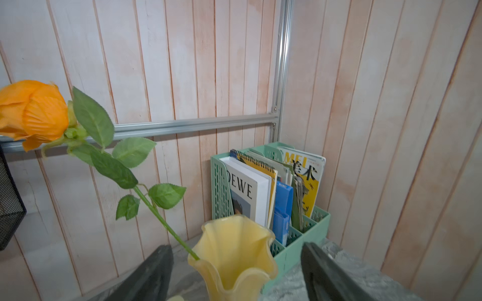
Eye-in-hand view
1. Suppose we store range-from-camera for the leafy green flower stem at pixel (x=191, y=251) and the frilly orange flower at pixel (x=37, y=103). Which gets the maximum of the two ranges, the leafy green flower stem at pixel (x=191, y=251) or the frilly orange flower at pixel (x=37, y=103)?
The leafy green flower stem
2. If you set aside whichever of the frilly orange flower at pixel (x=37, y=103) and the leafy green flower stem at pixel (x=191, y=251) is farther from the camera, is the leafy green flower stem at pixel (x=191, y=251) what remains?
No
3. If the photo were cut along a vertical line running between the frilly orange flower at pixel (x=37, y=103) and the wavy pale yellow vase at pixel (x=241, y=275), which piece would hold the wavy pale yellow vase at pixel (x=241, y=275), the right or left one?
Right
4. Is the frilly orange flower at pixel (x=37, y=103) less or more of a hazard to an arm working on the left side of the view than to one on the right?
More
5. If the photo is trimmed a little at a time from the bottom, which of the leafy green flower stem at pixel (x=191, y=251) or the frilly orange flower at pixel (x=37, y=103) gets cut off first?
The leafy green flower stem
